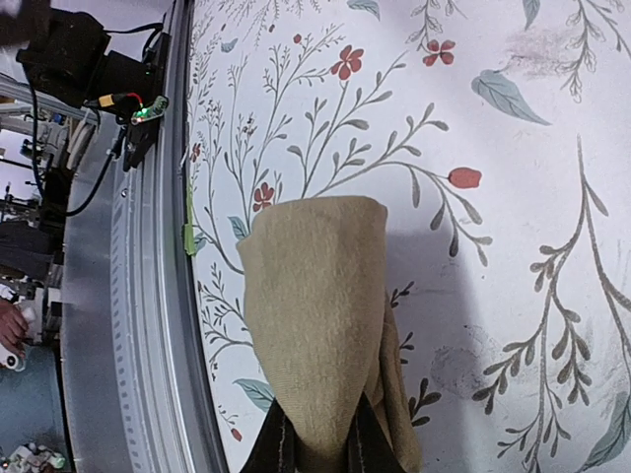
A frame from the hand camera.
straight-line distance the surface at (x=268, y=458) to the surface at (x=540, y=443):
8 centimetres.
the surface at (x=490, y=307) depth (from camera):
9 centimetres.
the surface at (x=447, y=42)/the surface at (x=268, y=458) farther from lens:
The surface at (x=447, y=42).
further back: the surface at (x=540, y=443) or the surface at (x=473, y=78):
The surface at (x=473, y=78).
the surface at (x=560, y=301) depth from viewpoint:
8 centimetres.
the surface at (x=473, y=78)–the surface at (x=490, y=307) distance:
8 centimetres.
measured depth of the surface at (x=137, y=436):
22 centimetres.
